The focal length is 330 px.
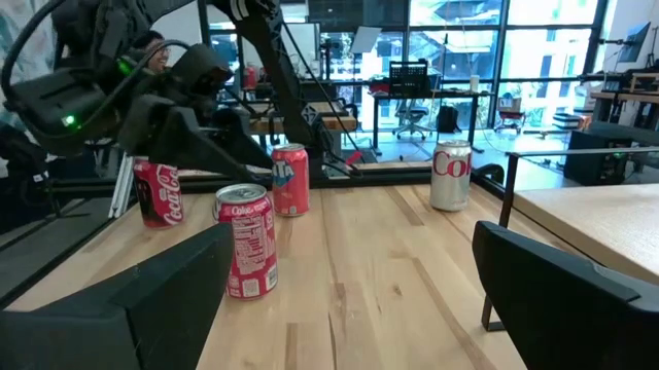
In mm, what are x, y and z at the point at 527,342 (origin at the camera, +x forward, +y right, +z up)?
(87, 52, -42)

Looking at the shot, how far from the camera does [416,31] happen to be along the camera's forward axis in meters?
4.216

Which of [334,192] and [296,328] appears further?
[334,192]

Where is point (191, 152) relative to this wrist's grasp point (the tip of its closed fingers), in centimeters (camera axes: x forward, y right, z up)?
(20.1, -14.2, 4.7)

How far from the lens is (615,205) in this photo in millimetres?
257

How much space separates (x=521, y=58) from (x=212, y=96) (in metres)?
4.946

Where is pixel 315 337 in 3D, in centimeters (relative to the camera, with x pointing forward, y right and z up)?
(34.3, -1.6, -16.1)

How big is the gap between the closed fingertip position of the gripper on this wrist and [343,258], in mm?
383

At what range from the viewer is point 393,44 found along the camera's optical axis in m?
4.187

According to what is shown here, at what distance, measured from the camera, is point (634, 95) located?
9.681ft

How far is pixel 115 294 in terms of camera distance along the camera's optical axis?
0.199 feet

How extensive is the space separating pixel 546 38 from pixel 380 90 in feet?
7.421

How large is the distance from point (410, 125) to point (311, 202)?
12.661 ft

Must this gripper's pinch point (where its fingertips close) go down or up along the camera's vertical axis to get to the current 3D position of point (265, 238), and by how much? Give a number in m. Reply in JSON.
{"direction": "down", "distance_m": 0.044}

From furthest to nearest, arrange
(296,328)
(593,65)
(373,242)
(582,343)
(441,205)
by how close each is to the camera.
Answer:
1. (593,65)
2. (441,205)
3. (373,242)
4. (296,328)
5. (582,343)

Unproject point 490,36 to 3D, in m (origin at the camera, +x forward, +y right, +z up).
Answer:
(4.194, 2.034, 1.869)

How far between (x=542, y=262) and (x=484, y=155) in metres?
4.325

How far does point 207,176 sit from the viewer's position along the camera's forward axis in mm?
810

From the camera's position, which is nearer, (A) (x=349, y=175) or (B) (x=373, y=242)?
(B) (x=373, y=242)

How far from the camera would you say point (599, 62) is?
164.23 inches

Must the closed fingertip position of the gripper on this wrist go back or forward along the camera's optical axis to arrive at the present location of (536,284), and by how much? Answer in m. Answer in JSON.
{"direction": "back", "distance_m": 0.026}

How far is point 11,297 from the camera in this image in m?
0.425

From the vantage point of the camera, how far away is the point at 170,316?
0.231ft

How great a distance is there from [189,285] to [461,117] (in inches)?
182.31

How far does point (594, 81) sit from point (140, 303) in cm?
495.1

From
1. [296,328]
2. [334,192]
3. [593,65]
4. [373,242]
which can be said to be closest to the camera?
[296,328]

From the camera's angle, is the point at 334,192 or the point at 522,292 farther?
the point at 334,192
